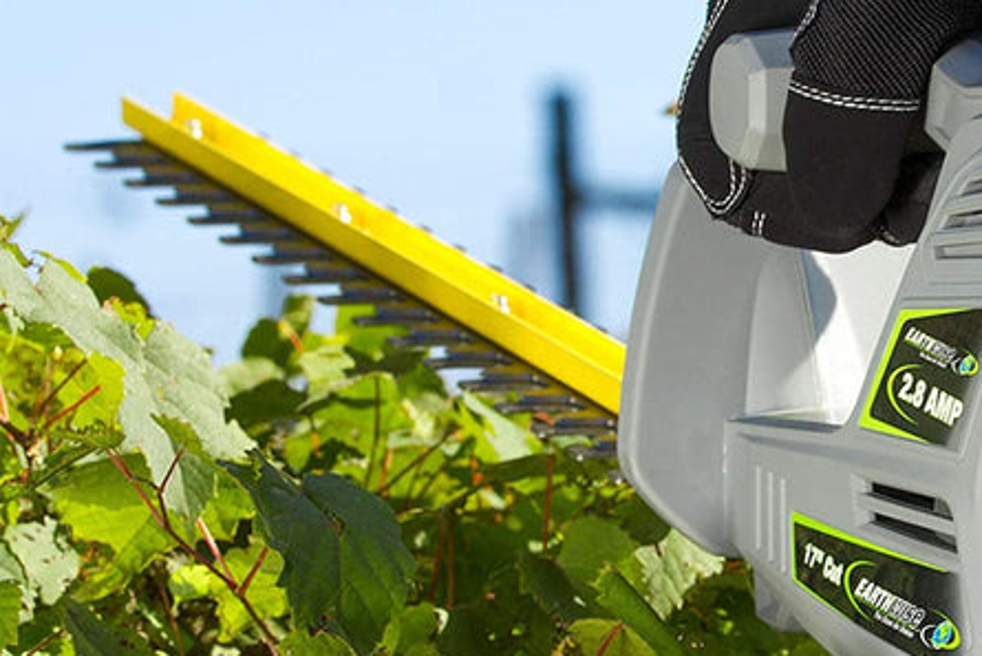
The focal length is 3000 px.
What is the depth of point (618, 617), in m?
0.88
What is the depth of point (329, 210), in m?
1.29
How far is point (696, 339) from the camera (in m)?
1.01
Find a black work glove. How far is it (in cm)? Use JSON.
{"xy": [894, 3], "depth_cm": 90.4}
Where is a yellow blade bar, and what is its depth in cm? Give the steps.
Location: (387, 246)
Opposite edges: (126, 100), (621, 383)
Size in pixels = √((621 - 126)² + (383 - 100)²) = 570 px
Physical size ≈ 24.0 cm
Depth = focal length × physical size / size in pixels = 3000 × 24.0 / 570 = 126.3 cm
